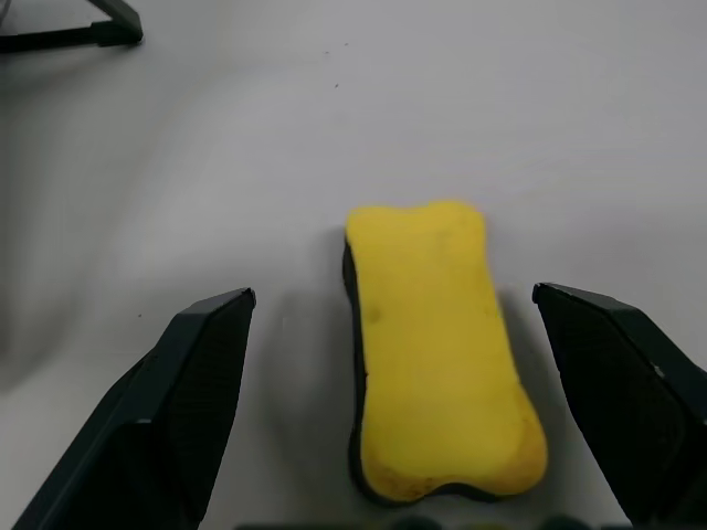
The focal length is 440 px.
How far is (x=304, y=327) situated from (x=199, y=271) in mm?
33

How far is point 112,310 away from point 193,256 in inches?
0.97

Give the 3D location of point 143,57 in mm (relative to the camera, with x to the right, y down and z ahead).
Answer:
(-83, -84, 175)

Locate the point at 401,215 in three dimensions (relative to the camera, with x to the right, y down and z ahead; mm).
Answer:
(14, -12, 110)

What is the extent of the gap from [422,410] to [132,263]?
87mm

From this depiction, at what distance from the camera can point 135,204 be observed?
13.0 centimetres

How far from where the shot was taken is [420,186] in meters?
0.135

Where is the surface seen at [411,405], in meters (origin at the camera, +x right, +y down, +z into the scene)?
(0.012, 0.027, 0.083)

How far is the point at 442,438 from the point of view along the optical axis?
7.9 cm

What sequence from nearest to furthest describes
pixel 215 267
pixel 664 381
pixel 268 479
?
pixel 664 381 < pixel 268 479 < pixel 215 267

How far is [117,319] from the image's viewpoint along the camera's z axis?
0.109m

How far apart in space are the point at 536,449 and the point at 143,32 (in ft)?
0.688

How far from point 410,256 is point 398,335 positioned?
21 mm

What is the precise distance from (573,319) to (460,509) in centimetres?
4.7

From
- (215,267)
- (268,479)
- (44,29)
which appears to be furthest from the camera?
(44,29)

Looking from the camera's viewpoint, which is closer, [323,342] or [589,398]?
[589,398]

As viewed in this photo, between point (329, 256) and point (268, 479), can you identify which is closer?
point (268, 479)

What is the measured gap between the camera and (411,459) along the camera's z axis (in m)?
0.078

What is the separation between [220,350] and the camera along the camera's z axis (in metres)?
0.079

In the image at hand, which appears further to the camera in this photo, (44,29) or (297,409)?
(44,29)

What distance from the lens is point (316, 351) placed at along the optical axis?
4.22 inches

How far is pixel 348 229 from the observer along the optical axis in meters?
0.107

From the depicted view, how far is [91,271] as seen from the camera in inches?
4.63
